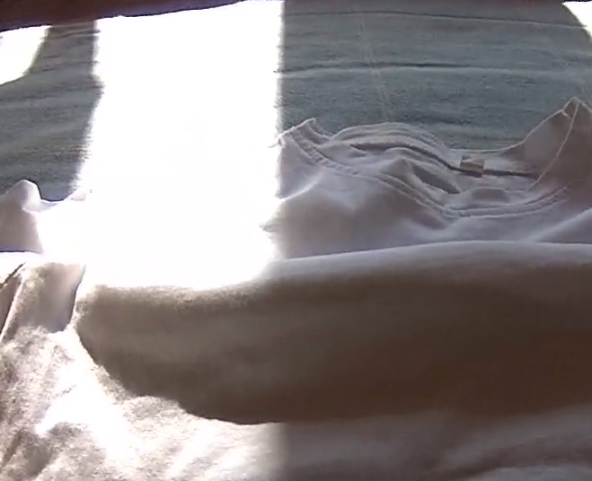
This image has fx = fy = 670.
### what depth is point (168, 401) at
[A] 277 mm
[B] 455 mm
A

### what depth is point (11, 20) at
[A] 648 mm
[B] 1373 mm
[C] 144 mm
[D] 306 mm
A

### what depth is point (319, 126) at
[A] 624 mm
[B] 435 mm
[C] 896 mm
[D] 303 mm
B

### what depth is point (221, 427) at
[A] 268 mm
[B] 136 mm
A

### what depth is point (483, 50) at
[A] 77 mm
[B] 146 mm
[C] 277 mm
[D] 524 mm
D

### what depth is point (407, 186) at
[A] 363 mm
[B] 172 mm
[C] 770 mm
A

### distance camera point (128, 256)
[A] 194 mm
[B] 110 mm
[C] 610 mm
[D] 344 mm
D

